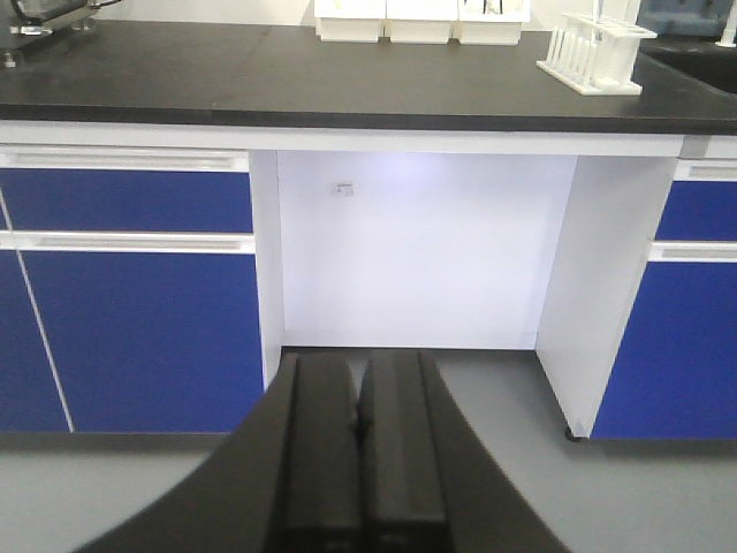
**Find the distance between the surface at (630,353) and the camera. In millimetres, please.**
1039 mm

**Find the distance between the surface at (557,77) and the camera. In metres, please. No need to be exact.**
1.03 m

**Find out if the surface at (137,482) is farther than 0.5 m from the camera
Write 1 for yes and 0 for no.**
1

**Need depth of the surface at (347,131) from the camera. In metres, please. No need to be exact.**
0.84 m

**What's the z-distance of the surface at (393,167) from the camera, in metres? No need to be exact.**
1.23 m

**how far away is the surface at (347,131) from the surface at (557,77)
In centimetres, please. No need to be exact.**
44 cm

